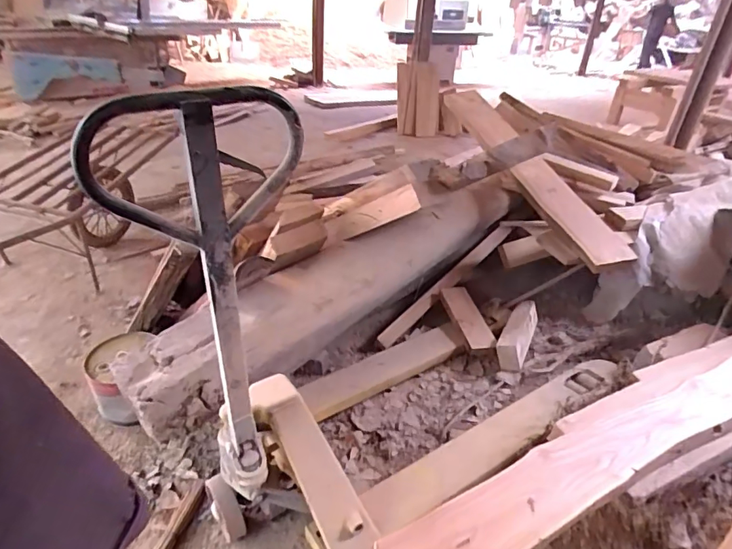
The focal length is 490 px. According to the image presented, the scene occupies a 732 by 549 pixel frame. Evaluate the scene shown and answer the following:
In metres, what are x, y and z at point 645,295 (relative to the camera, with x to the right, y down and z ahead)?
(1.323, 0.101, 2.309)

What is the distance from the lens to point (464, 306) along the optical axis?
2444mm

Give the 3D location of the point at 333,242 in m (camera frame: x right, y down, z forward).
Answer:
(-0.144, -0.142, 2.183)

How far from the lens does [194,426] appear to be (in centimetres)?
138.4

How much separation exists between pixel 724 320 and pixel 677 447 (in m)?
1.231

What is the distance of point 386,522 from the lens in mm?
1362

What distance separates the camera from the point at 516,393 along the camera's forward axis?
1926mm

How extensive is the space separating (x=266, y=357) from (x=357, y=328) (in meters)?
0.844

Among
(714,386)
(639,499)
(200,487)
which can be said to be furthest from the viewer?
(200,487)

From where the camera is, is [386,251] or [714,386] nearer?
[714,386]

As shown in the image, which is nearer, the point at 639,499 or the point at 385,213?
the point at 639,499

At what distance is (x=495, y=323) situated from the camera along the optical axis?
2291mm

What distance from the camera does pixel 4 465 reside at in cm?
22.1

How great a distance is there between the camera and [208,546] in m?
1.408

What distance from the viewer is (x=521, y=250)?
8.498ft

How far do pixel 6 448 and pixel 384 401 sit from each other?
1.746 m

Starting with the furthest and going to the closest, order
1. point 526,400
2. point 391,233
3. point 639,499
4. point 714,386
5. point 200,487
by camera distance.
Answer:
point 391,233 → point 526,400 → point 200,487 → point 714,386 → point 639,499

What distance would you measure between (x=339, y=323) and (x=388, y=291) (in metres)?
0.275

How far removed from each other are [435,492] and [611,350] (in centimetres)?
117.5

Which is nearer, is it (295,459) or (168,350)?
(295,459)

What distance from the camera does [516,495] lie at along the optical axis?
3.603 feet

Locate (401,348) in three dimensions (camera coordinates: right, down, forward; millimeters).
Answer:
(150, 316, 2073)

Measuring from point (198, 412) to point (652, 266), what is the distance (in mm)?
2061
